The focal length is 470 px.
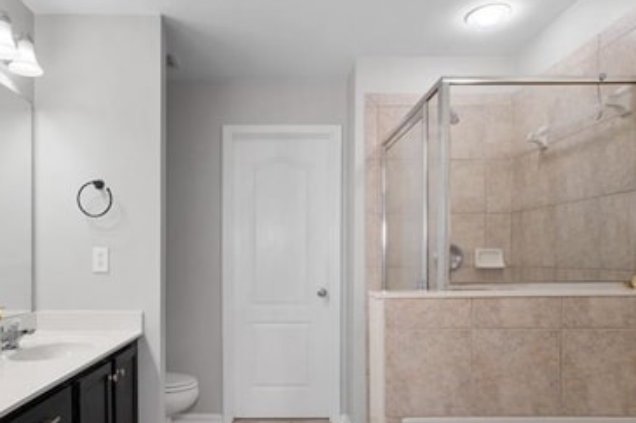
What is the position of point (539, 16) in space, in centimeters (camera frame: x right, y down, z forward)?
(114, -101, 281)

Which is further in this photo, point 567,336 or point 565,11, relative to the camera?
point 565,11

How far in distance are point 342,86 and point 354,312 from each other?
5.32ft

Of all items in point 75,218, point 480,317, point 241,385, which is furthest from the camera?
point 241,385

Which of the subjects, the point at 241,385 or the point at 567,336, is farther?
the point at 241,385

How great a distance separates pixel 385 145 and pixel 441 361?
159 cm

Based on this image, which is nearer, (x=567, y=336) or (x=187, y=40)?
(x=567, y=336)

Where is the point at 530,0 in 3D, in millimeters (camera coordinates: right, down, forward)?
(1030, -1025, 2640)

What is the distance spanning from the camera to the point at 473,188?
286 centimetres

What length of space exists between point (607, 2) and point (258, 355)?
2.78 metres

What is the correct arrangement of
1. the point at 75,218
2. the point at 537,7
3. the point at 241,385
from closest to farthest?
the point at 75,218, the point at 537,7, the point at 241,385

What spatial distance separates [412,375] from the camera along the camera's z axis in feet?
5.72

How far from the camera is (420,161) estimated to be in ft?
7.90

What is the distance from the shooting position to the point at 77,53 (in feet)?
7.89

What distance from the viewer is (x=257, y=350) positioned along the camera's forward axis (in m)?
3.35

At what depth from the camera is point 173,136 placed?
336 cm

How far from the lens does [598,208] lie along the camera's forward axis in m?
2.27

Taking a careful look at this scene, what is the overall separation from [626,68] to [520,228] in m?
0.85

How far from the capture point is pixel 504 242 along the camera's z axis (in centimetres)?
269

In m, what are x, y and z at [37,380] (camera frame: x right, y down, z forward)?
(-0.86, 0.51, 1.30)

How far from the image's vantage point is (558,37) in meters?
2.80

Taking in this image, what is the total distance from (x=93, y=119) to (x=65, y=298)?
3.05ft

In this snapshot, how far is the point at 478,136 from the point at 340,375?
5.99 ft
